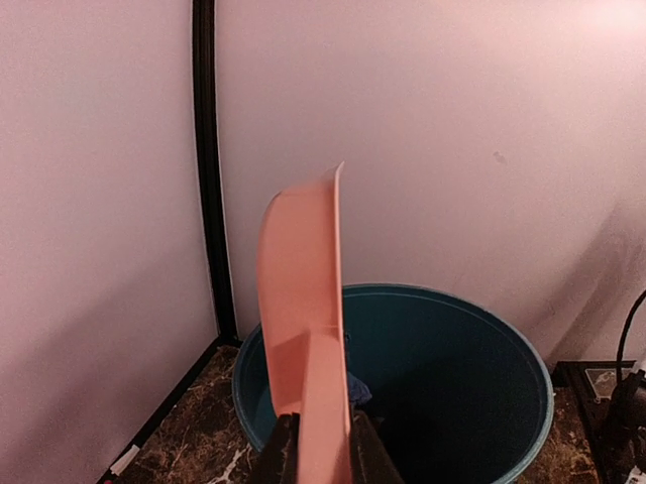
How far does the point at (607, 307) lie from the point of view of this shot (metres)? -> Somewhere near 0.502 metres.
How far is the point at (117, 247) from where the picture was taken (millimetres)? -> Roughly 430 millimetres from the viewpoint.
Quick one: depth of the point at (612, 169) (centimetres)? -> It's roughly 42.2 centimetres from the lens.
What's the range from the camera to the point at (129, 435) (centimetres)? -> Roughly 44.0 centimetres from the viewpoint.
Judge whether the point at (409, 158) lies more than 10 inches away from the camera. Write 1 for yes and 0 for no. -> 1
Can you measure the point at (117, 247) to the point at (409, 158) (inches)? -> My estimate is 18.0 inches.
